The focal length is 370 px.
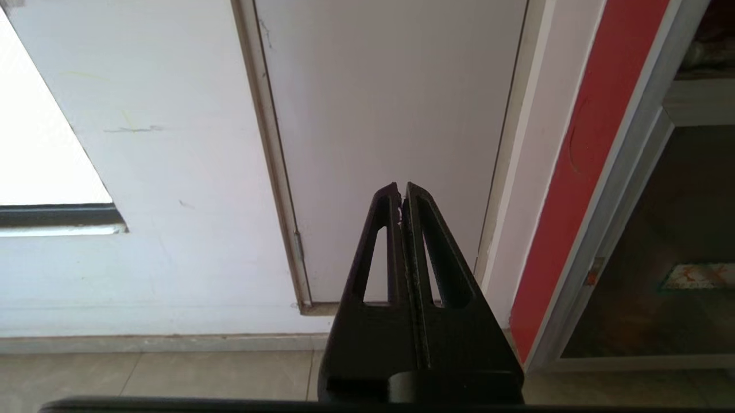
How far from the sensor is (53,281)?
110.8 cm

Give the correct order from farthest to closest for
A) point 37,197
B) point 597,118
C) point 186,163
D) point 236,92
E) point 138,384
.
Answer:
point 138,384
point 37,197
point 186,163
point 236,92
point 597,118

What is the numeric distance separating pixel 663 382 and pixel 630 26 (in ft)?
3.491

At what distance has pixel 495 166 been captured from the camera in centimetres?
87.8

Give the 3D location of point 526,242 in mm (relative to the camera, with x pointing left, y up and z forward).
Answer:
(-426, -80, 973)

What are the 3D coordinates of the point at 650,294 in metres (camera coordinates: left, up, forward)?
(-0.642, -0.185, 0.827)

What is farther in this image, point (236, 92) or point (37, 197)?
point (37, 197)

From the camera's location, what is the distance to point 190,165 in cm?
85.1

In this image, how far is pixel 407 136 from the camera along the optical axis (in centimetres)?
83.3

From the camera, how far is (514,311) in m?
1.116

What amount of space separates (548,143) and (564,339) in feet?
1.614

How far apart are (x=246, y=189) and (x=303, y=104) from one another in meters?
0.250

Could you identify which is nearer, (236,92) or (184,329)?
(236,92)

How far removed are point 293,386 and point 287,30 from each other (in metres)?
1.003

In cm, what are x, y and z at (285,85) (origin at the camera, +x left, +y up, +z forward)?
(15.7, 25.6, 76.5)

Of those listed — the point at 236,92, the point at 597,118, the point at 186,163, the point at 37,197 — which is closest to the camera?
the point at 597,118

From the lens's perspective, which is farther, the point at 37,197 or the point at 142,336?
the point at 142,336

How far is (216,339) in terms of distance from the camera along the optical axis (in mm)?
1236

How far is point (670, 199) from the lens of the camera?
67.0 centimetres

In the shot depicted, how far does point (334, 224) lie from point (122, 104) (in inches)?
21.00

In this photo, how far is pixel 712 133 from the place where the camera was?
59.3 centimetres

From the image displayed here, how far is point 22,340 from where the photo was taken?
1.279 m

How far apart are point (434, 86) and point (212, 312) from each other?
0.937 meters
